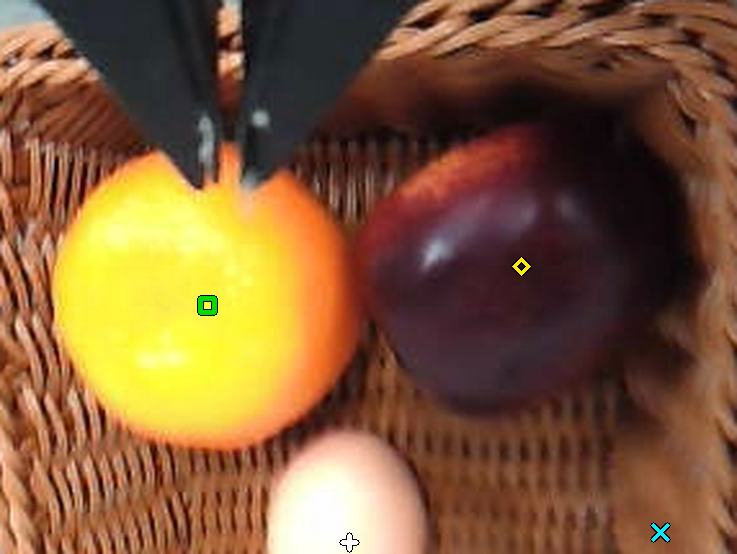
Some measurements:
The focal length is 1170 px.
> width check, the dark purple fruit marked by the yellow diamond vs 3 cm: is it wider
yes
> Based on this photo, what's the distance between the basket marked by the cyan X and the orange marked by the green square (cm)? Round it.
12 cm
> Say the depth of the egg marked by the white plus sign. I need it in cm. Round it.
31 cm
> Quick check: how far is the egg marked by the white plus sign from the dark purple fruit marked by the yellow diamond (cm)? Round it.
10 cm
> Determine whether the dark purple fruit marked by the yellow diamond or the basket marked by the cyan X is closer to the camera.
the dark purple fruit
